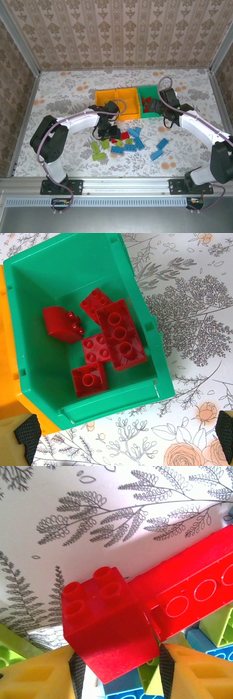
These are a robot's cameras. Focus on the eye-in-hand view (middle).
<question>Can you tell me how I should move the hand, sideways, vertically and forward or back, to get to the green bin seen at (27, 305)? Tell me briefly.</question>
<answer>The move is 10.1 cm left, 3.0 cm up and 12.5 cm forward.</answer>
